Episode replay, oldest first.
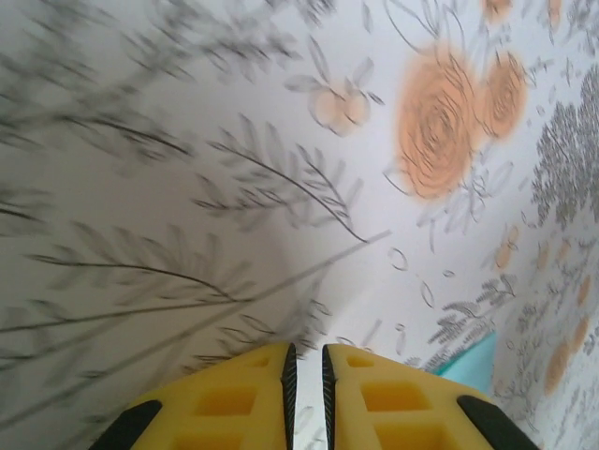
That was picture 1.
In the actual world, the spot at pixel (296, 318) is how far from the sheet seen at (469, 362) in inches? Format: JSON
{"answer_in": 4.2}
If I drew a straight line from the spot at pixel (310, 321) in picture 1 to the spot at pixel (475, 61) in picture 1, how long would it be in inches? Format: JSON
{"answer_in": 4.0}
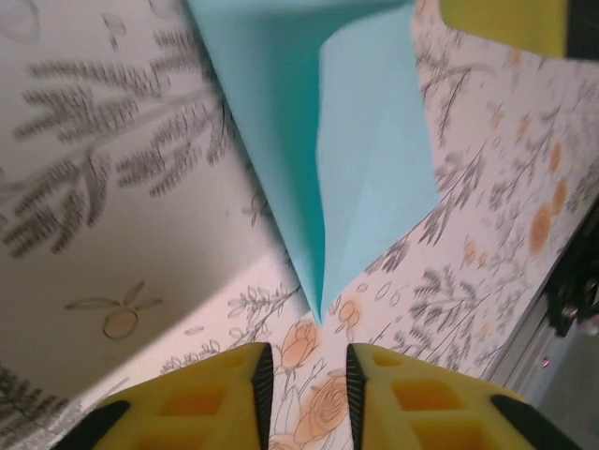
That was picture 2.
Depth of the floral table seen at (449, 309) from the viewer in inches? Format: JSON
{"answer_in": 8.2}
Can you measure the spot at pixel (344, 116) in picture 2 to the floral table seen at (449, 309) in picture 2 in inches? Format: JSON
{"answer_in": 5.3}
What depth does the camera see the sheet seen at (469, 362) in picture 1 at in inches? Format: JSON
{"answer_in": 6.4}
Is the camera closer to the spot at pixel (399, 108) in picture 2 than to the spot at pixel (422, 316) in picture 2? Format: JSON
{"answer": true}
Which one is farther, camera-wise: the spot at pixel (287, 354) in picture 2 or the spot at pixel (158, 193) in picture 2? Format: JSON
{"answer": "spot at pixel (287, 354) in picture 2"}
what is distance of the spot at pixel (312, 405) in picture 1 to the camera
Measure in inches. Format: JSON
{"answer_in": 4.1}
